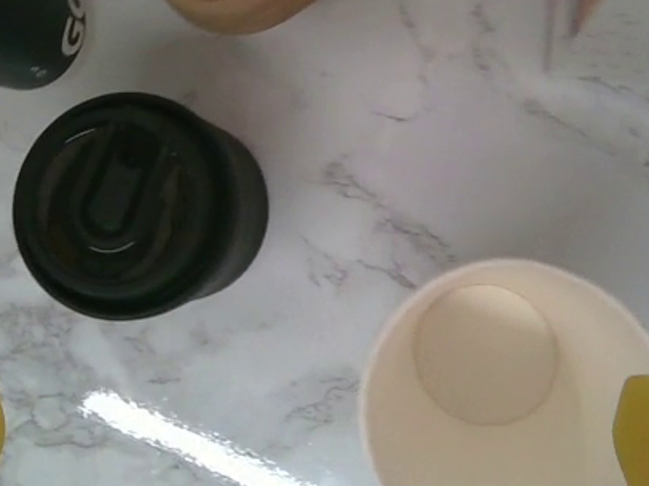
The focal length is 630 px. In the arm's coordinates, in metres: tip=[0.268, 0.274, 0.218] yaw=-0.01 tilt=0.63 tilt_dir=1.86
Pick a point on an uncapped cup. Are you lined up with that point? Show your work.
Uncapped cup: at (511, 397)
Going straight down, the gripper lands at: (377, 336)
Offset right in the picture: about 0.046 m
Offset up in the picture: about -0.036 m
Picture right, in the arm's axes = (cos(yaw), sin(yaw)) = (cos(-0.01), sin(-0.01)) = (1.000, -0.010)
Picture up, in the arm's axes = (-sin(yaw), cos(yaw)) = (0.010, 1.000)
Move = offset right * picture right + offset up * picture up = 0.046 * (1.000, -0.010) + (-0.036) * (0.010, 1.000) = (0.046, -0.036) m
Goal = tip + move = (0.268, 0.274) + (0.046, -0.036) = (0.314, 0.238) m
Distance to move = sqrt(0.046^2 + (-0.036)^2) = 0.058 m
Lined up (within 0.02 m)? 0.058 >= 0.02, so no
